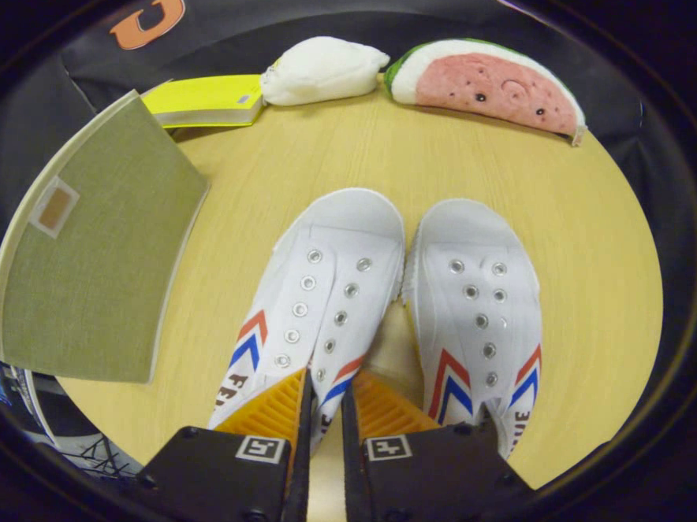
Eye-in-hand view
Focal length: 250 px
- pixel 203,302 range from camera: 18 centimeters
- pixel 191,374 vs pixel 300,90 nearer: pixel 191,374
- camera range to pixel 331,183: 23 centimeters
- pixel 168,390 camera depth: 15 centimeters
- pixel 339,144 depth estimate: 26 centimeters
